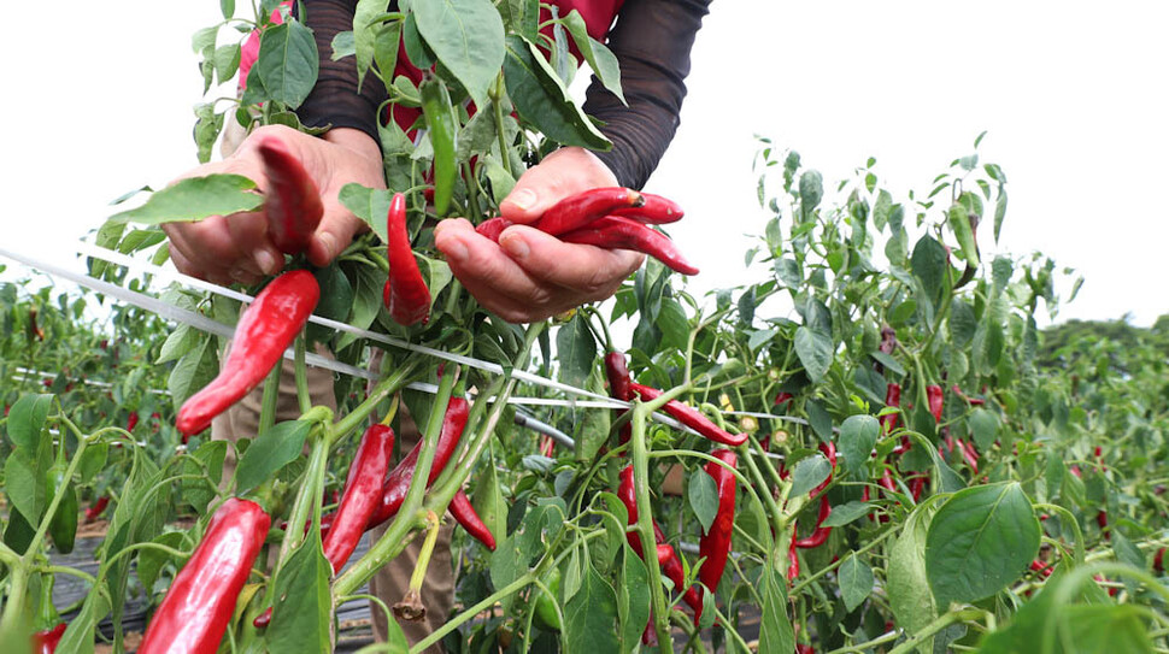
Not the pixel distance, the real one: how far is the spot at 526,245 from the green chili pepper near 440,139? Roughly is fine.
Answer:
92mm
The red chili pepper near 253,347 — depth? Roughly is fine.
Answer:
570mm
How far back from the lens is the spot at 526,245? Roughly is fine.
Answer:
644mm
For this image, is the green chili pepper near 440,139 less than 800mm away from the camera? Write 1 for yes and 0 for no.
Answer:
1
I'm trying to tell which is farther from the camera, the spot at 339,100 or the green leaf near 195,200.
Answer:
the spot at 339,100
